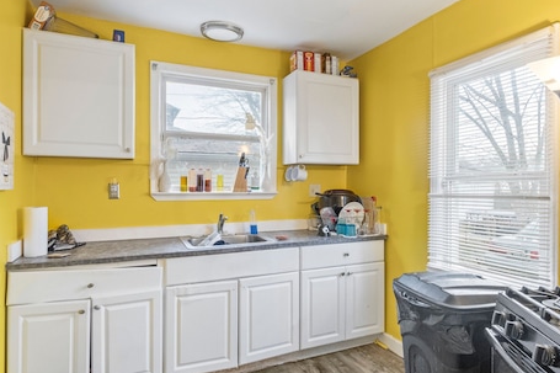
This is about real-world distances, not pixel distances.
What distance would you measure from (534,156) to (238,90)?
223 cm

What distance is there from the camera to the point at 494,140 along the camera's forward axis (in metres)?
2.05

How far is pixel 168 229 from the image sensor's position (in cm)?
288

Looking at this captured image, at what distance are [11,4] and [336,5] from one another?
184cm

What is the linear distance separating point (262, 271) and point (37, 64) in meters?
1.89

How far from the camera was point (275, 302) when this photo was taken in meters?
2.56

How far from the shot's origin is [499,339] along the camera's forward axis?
41.6 inches

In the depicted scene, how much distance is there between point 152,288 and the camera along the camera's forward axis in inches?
88.1

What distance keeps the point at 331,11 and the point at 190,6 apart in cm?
93

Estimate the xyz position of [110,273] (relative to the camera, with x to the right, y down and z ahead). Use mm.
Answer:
(-959, 499, 2151)

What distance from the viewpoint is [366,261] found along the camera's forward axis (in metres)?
2.85

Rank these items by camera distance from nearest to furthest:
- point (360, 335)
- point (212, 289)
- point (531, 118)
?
1. point (531, 118)
2. point (212, 289)
3. point (360, 335)

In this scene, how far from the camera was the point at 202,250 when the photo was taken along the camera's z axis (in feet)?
7.72

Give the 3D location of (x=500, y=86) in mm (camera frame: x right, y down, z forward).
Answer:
(1255, -565, 2014)

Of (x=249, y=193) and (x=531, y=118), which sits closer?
(x=531, y=118)

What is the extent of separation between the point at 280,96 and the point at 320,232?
122cm

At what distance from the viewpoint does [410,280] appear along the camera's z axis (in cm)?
173

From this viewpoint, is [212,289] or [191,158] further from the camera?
[191,158]

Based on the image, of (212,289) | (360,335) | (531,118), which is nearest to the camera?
(531,118)

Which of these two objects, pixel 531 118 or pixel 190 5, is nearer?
pixel 531 118

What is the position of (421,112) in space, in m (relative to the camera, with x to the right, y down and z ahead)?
(1.02, -0.53, 2.57)

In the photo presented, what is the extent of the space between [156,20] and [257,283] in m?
1.98

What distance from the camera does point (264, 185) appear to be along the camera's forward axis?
3173 millimetres
